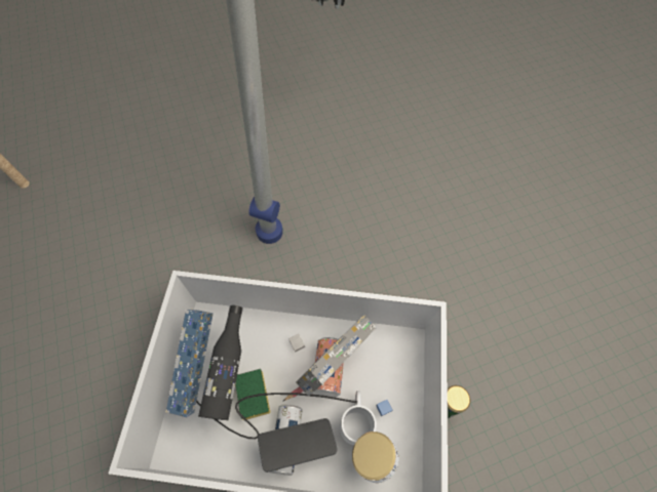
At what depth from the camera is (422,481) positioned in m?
0.911

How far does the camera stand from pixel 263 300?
1.024 metres

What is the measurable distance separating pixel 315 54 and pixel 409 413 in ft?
4.022

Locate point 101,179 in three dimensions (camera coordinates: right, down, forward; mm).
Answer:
(-672, -196, 1270)

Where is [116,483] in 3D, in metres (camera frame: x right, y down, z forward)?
(-0.446, 0.500, 0.905)

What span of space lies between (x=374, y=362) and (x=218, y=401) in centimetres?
37.5

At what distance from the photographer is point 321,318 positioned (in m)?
1.076

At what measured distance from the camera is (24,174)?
1.276 metres

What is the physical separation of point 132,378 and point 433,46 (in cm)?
144.8

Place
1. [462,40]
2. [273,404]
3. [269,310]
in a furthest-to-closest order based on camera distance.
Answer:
[462,40], [269,310], [273,404]

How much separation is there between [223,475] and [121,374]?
1.099 feet

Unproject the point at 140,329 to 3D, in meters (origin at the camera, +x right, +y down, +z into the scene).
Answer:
(-0.465, 0.206, 1.060)

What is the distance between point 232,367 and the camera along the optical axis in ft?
2.879

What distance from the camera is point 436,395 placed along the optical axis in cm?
87.1

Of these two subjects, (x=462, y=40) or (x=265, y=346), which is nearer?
(x=265, y=346)

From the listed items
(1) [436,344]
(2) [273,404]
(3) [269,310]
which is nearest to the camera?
(1) [436,344]

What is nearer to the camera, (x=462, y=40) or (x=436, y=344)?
(x=436, y=344)

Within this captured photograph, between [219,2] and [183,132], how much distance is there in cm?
66.8

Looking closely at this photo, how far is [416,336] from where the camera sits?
3.467 feet

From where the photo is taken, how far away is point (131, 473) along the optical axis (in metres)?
0.765

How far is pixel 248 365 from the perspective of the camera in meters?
1.020

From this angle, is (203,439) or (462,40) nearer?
(203,439)

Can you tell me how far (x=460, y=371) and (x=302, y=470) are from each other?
42.5 centimetres
